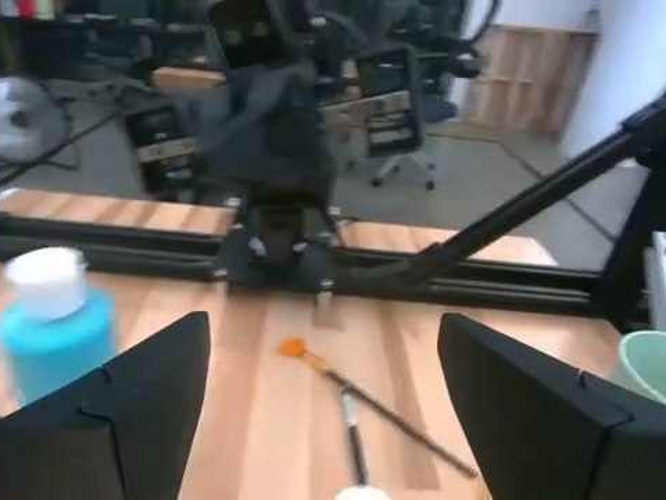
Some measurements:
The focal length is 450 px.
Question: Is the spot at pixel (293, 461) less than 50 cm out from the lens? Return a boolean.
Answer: true

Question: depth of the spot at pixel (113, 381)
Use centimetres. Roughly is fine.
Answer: Somewhere near 7 cm.

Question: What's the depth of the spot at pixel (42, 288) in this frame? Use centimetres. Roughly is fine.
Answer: The camera is 18 cm from the spot at pixel (42, 288).

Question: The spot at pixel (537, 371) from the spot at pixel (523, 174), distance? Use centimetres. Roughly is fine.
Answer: Looks like 371 cm.

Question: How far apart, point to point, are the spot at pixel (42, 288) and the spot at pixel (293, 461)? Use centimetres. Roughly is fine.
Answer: Looks like 20 cm.

